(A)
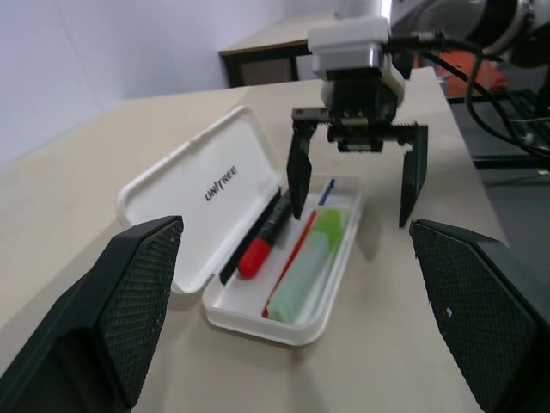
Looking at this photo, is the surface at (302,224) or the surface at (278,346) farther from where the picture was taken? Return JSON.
{"result": "surface at (302,224)"}
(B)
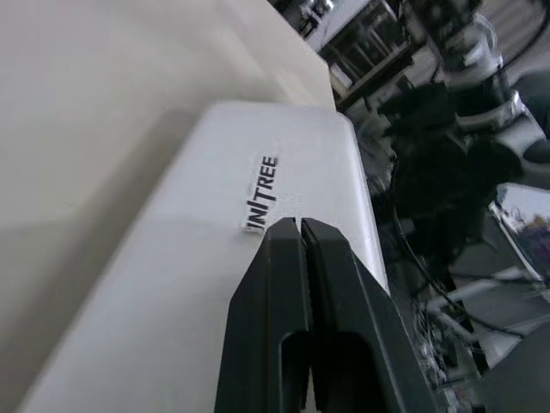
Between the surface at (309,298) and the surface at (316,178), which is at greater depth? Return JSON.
{"result": "surface at (316,178)"}
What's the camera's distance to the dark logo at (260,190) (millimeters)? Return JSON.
{"result_mm": 140}
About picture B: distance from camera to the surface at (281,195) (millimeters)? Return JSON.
{"result_mm": 139}
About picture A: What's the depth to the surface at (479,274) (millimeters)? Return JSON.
{"result_mm": 70}
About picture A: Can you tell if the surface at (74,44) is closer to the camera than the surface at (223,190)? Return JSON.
{"result": false}
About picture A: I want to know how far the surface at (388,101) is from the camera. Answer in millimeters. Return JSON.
{"result_mm": 250}
